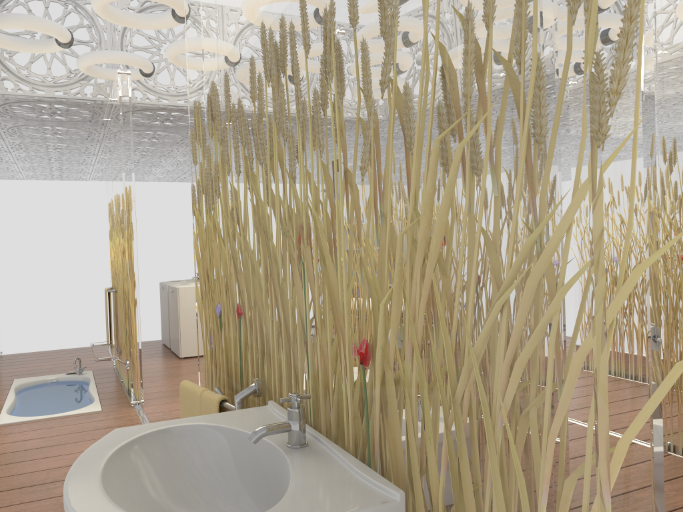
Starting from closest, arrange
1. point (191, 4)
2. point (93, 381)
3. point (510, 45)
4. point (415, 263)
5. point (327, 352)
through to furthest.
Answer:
point (510, 45), point (415, 263), point (327, 352), point (191, 4), point (93, 381)

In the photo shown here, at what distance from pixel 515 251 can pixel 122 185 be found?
14.5 ft

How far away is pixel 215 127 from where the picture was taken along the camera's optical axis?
1.79m

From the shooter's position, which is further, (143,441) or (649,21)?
(143,441)

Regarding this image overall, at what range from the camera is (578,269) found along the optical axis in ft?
1.79

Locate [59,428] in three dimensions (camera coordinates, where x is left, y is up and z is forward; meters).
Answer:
(1.95, -1.19, 4.08)

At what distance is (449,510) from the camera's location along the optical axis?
2.45ft

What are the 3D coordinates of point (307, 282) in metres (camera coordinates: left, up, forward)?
(0.07, -0.05, 1.16)

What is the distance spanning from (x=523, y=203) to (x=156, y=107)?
652cm

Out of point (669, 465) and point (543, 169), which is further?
point (669, 465)

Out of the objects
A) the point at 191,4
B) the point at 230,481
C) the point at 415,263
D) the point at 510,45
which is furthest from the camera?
the point at 191,4

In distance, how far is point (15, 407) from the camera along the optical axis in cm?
487

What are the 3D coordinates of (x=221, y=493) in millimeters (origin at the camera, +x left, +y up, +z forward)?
(239, -474, 1180)

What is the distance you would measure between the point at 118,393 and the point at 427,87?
492 cm

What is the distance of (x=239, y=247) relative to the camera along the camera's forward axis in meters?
1.60

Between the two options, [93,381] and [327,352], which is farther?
[93,381]

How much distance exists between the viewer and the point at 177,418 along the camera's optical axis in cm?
423

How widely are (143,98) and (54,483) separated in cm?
450

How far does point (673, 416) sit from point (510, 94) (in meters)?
3.19

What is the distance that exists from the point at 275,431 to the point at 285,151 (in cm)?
56

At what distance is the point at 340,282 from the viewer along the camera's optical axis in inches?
40.2

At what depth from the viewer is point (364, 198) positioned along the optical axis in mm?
926

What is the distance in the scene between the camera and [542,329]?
1.93 ft
